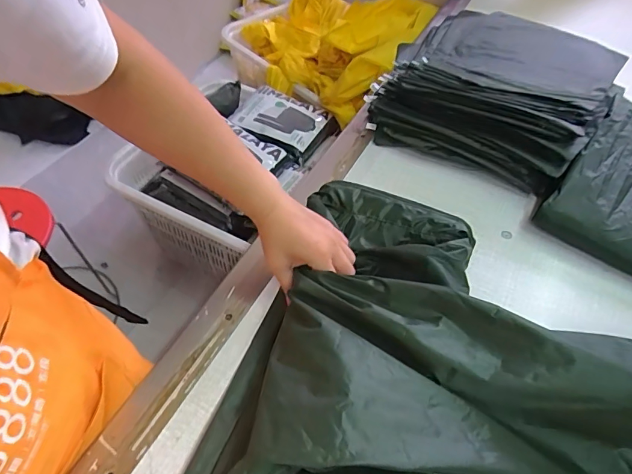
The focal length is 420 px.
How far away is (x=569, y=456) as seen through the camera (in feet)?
1.181

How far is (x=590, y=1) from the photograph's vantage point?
3.391 ft

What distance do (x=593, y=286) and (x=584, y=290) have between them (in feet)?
0.045

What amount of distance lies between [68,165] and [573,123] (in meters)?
1.803

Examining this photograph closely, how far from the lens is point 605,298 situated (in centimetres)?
51.2

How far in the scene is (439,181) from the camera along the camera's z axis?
2.021ft

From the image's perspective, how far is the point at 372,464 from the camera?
0.304 metres

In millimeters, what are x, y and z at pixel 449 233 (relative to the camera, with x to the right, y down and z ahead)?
(158, -4, 499)

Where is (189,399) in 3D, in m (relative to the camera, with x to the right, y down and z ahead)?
(-0.124, 0.160, 0.417)

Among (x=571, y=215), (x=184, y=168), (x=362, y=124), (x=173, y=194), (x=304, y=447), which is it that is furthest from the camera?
(x=173, y=194)

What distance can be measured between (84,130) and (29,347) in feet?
5.410

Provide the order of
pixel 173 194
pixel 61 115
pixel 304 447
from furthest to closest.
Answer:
pixel 61 115
pixel 173 194
pixel 304 447

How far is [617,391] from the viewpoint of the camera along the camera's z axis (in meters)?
0.327

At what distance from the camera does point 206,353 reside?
1.450ft

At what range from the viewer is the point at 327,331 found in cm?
37.1

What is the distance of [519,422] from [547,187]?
1.117ft

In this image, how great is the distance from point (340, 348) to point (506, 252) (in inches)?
11.91

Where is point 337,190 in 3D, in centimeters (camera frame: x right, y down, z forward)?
(2.8, -5.9, 54.1)

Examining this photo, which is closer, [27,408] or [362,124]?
[27,408]

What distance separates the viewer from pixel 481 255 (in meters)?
0.536

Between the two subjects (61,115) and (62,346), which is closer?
(62,346)

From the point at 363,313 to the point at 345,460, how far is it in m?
0.122

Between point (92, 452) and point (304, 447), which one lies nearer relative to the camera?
point (304, 447)
